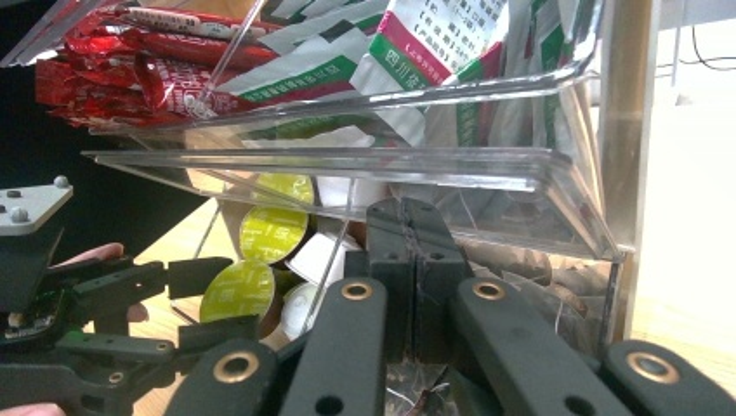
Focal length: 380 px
**Question:** In this image, which is closer: point (111, 383) or point (688, 259)? Answer in a sentence.
**Answer:** Point (111, 383) is closest.

**Question:** depth of point (25, 279)
I need it in inches. Roughly is fine. Tell me briefly.
**Answer:** Looks like 7 inches.

**Question:** So how far away from us is point (148, 87) in this picture, in inches? Roughly is fine. Tell me briefly.
**Answer:** Estimated at 6 inches.

